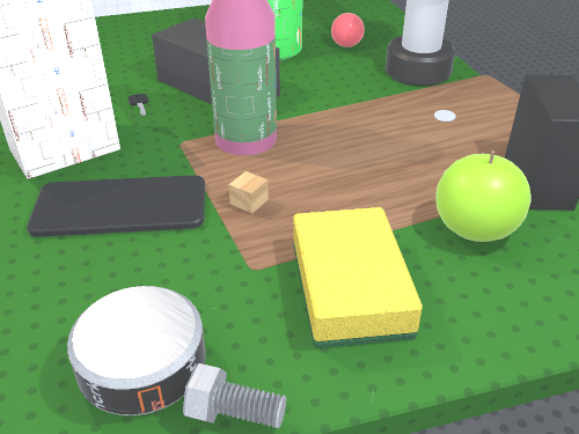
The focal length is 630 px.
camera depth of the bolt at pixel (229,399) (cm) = 37
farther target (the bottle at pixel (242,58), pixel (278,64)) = pixel (278,64)
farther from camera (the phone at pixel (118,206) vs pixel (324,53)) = pixel (324,53)
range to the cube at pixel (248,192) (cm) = 53
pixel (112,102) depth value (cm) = 71
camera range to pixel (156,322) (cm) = 40
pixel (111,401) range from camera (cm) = 37
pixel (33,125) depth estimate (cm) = 56
